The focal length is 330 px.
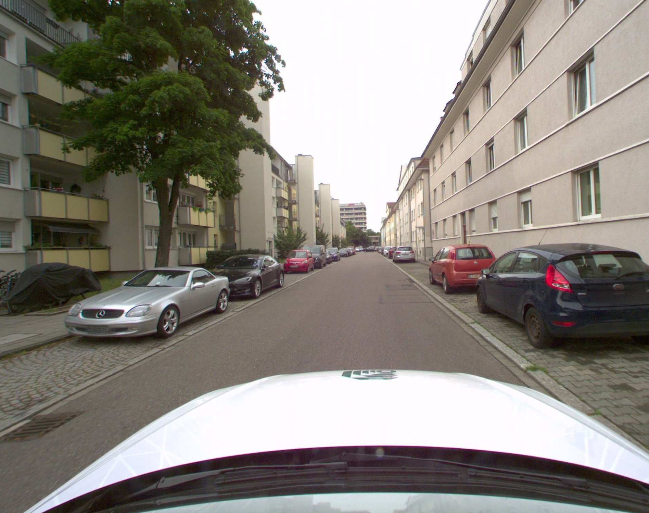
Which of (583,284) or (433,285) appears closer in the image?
(583,284)

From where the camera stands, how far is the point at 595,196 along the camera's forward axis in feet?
27.4

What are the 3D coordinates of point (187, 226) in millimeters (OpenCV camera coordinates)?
(-9531, -2149, 24889)

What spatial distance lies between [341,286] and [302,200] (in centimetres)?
4156

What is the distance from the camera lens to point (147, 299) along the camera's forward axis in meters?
6.92

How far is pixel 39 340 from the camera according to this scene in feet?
22.3

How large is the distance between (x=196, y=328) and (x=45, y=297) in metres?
5.03

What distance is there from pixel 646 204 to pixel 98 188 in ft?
79.0

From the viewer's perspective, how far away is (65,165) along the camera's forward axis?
1851cm

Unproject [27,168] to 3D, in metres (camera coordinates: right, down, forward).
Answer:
(-13.36, -4.00, 16.82)

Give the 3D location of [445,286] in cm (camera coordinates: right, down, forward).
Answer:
(371, 90, 976)

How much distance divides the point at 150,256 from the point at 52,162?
6.28 m

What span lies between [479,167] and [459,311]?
12.7m

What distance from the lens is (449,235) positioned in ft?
80.7

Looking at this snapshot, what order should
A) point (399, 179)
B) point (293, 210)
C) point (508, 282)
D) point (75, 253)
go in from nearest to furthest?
point (508, 282) → point (75, 253) → point (293, 210) → point (399, 179)

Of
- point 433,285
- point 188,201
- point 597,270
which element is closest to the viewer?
point 597,270

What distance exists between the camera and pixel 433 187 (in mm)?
30016

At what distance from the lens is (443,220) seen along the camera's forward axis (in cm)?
2651

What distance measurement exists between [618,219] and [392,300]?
5.97 m

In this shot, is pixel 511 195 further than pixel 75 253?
No

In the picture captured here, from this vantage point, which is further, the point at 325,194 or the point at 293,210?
the point at 325,194

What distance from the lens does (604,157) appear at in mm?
7604

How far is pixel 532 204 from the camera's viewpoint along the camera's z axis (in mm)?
11437
